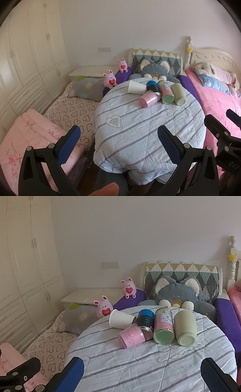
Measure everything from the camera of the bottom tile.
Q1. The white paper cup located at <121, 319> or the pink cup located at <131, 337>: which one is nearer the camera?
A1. the pink cup

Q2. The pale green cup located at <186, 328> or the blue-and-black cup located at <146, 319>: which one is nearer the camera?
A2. the pale green cup

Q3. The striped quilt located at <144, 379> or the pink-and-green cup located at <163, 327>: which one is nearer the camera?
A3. the striped quilt

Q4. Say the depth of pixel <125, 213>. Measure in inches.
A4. around 52 in

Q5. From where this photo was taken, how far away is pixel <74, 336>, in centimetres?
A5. around 126 cm

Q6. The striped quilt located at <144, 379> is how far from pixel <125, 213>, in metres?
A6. around 1.49 m

